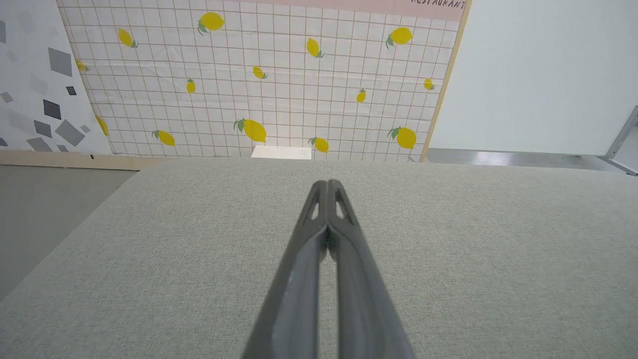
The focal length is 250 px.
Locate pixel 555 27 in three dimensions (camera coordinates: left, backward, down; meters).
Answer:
(-0.960, -0.921, -0.576)

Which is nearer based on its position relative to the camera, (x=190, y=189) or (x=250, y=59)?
(x=190, y=189)

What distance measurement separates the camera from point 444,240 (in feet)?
0.935

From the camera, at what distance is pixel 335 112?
91.0 cm

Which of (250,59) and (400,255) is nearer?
(400,255)

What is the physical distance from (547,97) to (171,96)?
1596mm

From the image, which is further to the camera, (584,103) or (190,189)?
(584,103)

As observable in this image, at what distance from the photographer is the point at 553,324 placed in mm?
205

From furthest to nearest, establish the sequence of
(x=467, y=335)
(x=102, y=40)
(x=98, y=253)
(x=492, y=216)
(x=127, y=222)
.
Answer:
1. (x=102, y=40)
2. (x=492, y=216)
3. (x=127, y=222)
4. (x=98, y=253)
5. (x=467, y=335)

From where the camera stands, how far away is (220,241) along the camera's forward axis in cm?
27.3

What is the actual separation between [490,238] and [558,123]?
133.3cm

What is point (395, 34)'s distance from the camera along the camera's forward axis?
780 millimetres

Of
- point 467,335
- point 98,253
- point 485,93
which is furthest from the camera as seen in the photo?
point 485,93

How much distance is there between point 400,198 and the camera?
0.352m

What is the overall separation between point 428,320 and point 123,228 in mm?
348

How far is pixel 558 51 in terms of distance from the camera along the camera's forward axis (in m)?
0.969

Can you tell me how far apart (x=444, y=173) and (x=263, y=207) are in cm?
32.3

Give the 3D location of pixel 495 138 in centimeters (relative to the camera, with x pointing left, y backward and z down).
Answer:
(-88.1, -118.1, -15.5)

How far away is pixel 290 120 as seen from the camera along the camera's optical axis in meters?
0.922

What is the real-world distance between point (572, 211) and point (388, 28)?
68.6 centimetres

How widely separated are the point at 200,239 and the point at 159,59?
0.783 meters

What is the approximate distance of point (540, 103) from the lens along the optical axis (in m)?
1.089

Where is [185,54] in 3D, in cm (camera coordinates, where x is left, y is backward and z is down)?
(43.1, -78.6, -37.8)
